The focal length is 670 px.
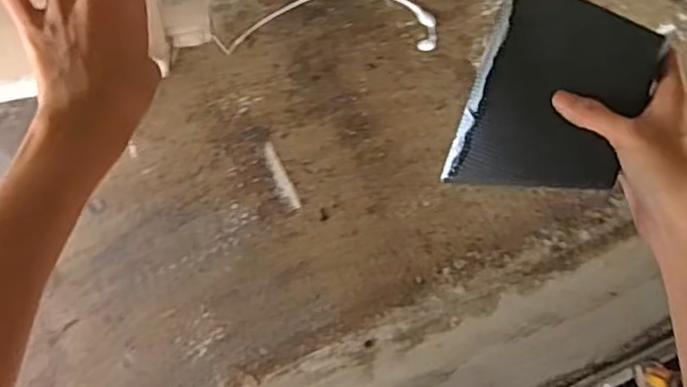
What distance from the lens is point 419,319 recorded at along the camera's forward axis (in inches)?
20.41

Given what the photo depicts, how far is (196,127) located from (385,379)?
24.7 centimetres

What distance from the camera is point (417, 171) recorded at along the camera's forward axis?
1.756ft

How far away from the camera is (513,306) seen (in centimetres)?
51.5

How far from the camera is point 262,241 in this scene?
53.6cm

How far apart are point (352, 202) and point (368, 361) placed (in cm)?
12.1

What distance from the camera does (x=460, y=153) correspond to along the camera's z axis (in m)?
0.452

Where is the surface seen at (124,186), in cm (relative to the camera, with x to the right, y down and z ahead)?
(-17.5, -0.6, 55.1)

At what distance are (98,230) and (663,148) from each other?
0.416 m

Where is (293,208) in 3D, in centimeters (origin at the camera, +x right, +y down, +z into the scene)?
(-3.9, 1.1, 53.9)

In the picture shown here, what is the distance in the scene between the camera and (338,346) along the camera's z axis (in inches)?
20.52

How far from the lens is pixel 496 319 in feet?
1.688

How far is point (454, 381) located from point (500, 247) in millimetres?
106

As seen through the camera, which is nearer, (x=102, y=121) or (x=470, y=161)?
(x=102, y=121)

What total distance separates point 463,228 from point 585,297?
0.106m

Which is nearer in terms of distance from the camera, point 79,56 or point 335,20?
point 79,56

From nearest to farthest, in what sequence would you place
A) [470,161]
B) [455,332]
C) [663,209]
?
1. [663,209]
2. [470,161]
3. [455,332]

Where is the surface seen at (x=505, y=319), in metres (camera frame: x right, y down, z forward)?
(0.124, 0.096, 0.514)

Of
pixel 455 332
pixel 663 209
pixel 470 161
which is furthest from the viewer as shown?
pixel 455 332

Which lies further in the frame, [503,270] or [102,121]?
[503,270]

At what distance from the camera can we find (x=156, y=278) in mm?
536

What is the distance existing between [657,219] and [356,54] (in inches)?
10.90

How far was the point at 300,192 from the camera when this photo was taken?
1.774 feet
